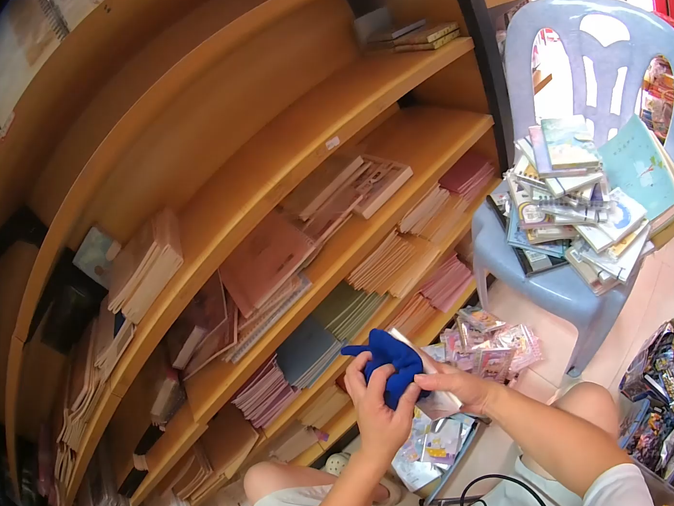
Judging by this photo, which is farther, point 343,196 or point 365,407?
point 343,196

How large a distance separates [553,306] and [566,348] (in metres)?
0.424

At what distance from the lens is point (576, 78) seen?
0.394 m

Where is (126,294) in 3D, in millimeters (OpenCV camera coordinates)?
(-326, 59, 367)

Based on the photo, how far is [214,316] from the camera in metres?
0.558

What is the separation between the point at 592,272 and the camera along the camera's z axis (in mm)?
333

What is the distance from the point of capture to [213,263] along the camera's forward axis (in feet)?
1.225

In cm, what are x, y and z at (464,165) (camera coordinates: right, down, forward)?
(34.0, -24.3, 72.8)

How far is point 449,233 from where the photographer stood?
0.686m

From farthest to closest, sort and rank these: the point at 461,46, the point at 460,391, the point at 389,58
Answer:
the point at 389,58, the point at 461,46, the point at 460,391

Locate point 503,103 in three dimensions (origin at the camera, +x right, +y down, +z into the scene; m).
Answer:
(0.356, -0.339, 0.521)

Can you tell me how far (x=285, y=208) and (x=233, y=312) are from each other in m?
0.238

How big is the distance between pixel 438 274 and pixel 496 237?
12.46 inches

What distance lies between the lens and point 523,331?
0.671 m

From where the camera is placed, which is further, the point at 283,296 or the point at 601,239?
the point at 283,296

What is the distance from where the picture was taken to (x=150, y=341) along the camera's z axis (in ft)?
1.195

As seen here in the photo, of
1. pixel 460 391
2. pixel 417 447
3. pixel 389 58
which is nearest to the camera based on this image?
pixel 460 391

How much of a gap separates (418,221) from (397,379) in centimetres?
45.3

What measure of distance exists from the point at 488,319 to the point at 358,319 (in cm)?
39.2

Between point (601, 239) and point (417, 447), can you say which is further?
point (417, 447)

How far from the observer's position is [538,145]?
13.73 inches

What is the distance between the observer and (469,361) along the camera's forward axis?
0.704 meters

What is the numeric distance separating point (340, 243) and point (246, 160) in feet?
0.747
